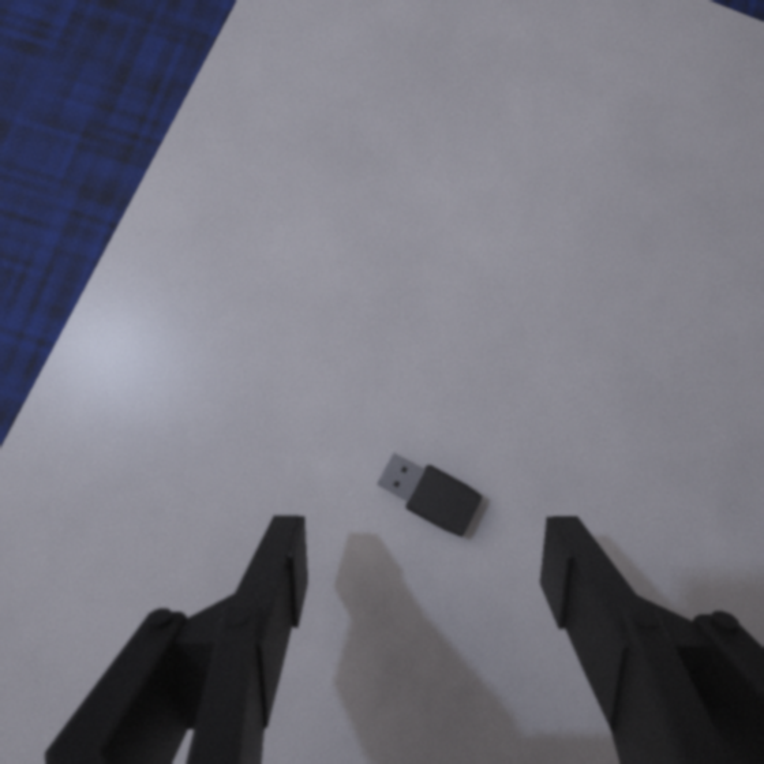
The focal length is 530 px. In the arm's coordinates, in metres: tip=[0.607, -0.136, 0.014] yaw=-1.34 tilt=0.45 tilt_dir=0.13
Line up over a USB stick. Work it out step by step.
USB stick: pixel (431, 494)
Going straight down, the gripper lands at: (412, 533)
Gap right in the image ≈ 0.005 m
Gap up in the image ≈ 0.013 m
Image right, in the arm's axes = (cos(yaw), sin(yaw)) = (cos(-1.34), sin(-1.34)) = (0.229, -0.973)
Image up, in the arm's axes = (-sin(yaw), cos(yaw)) = (0.973, 0.229)
Move = gap right × image right + gap up × image up = 0.005 × (0.229, -0.973) + 0.013 × (0.973, 0.229) = (0.014, -0.002) m
Goal = tip + move = (0.607, -0.136) + (0.014, -0.002) = (0.621, -0.138) m
Length of the move = √(0.014² + (-0.002)²) = 0.014 m
Lined up already (within 0.02 m)? 0.014 < 0.02, so yes
